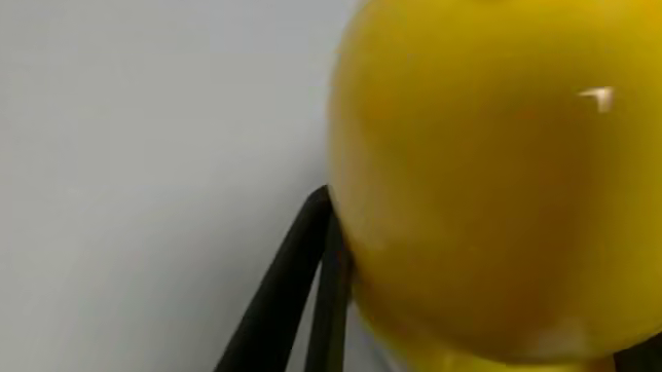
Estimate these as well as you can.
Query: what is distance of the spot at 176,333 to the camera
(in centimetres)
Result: ~17.9 cm
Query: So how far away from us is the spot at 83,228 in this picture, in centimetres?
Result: ~19.9 cm
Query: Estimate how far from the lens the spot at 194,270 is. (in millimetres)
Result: ~188 mm
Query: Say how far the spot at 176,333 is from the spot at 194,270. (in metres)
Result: ~0.018 m
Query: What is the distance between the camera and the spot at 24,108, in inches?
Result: ~8.9 in
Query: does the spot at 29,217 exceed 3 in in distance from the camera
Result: Yes
